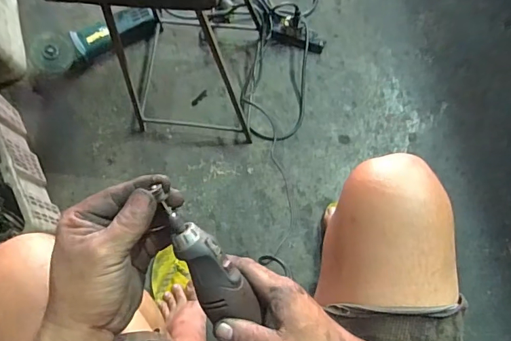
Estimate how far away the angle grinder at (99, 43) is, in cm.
102.2
